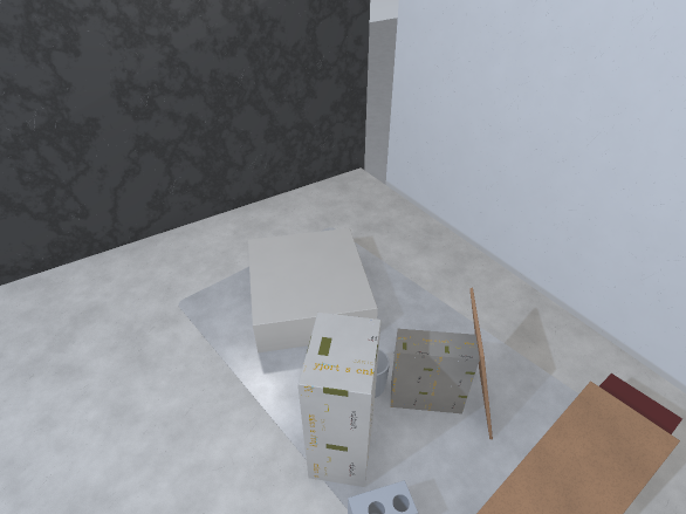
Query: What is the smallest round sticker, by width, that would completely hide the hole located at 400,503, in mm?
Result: 20
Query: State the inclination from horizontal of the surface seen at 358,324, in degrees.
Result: 0
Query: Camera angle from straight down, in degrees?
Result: 51
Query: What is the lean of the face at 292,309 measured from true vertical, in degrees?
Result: 90
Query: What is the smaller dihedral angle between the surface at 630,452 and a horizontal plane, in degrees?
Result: 22
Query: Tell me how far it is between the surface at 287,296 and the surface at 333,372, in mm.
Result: 312
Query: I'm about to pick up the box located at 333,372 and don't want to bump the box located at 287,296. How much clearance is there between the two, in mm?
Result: 129
